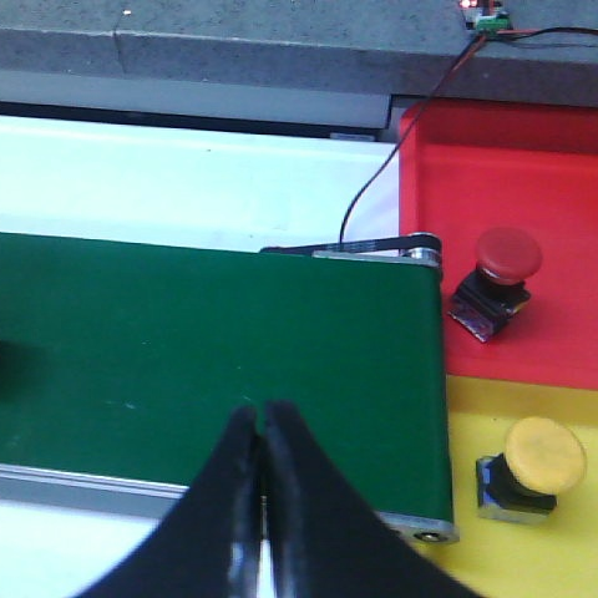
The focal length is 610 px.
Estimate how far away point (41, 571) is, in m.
0.35
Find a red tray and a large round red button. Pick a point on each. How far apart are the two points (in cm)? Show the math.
Red tray: at (568, 175), depth ≈ 50.1 cm
Large round red button: at (507, 252), depth ≈ 36.2 cm
Offset across the image ≈ 12.6 cm
Depth offset = 50.1 − 36.2 = 13.9 cm
Straight-line distance = √(offset across the image² + depth offset²) = √(12.6² + 13.9²) = 18.8 cm
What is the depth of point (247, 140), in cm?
54.6
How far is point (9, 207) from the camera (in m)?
0.51
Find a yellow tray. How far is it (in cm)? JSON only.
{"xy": [597, 547], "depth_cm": 33.9}
